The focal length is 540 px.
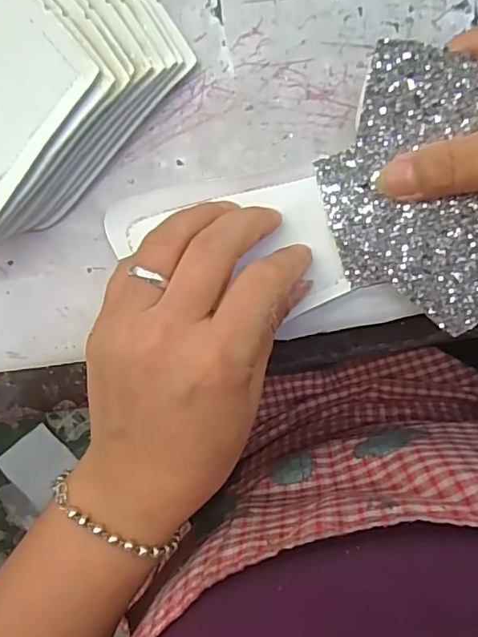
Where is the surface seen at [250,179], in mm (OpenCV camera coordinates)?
(5, -64, 251)

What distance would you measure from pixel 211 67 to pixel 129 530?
0.680 feet

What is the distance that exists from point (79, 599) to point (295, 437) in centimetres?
20.6

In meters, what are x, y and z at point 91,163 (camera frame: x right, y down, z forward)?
(-0.065, -0.068, 0.240)

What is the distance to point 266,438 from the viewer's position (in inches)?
15.93

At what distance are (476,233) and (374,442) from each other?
120mm

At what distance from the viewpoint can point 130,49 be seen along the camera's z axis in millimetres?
229

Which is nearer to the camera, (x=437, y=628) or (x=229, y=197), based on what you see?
(x=437, y=628)

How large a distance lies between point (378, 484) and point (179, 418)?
0.11m

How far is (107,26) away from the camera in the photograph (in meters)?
0.23

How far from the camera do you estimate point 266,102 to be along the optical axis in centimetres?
25.0

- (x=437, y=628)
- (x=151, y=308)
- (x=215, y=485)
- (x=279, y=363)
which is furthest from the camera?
(x=279, y=363)

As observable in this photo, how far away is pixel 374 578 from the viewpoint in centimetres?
19.0

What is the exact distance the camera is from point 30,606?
0.751 feet

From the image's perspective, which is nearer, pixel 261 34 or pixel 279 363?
pixel 261 34

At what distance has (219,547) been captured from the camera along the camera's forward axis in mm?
230

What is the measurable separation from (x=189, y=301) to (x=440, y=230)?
11.8 centimetres

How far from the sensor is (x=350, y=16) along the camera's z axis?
0.24 meters

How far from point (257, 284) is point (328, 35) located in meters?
0.12

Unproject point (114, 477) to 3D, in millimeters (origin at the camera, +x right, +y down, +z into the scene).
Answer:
(-53, 67, 224)

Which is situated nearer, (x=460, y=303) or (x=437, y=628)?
(x=437, y=628)

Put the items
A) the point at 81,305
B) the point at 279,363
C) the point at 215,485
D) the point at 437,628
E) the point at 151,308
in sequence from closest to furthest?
the point at 437,628, the point at 151,308, the point at 215,485, the point at 81,305, the point at 279,363

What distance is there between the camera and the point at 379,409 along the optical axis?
0.40 m
